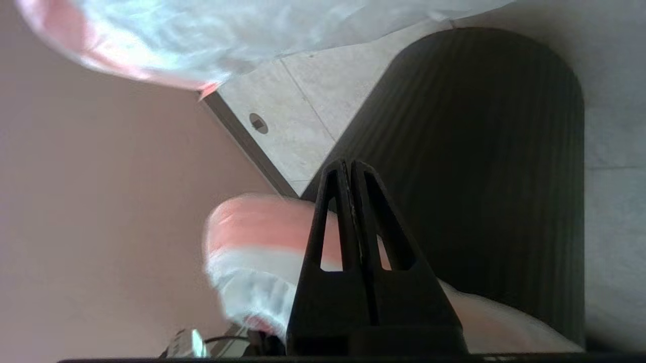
Seen from the camera, the spot at (184, 264) lies at a depth of 777 mm.
The range from the camera to the spot at (390, 37) is 392 mm.
As far as I can tell, the spot at (186, 176) is 783 mm from the camera.
Looking through the camera, the spot at (84, 225) is about 665 mm away.
The distance separating the spot at (149, 297) and the spot at (218, 135) is roughly 415 mm.
